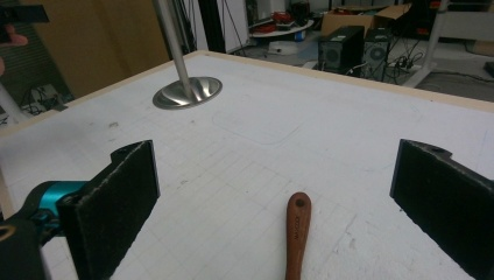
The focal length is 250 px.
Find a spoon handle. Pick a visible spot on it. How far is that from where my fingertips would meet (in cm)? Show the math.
Where the fingertips would meet: pixel (267, 154), depth ≈ 11.2 cm
Spoon handle: pixel (297, 232), depth ≈ 22.3 cm
Ahead = object depth − fingertip depth = 22.3 − 11.2 = 11.1 cm
Right of the fingertips ≈ 3.6 cm
Down from the fingertips ≈ 7.6 cm
Total distance = √(ahead² + right² + down²) = √(11.1² + 3.6² + 7.6²) = 13.9 cm
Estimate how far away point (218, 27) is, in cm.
150.4
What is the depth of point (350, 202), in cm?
25.6
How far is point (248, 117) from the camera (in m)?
0.42
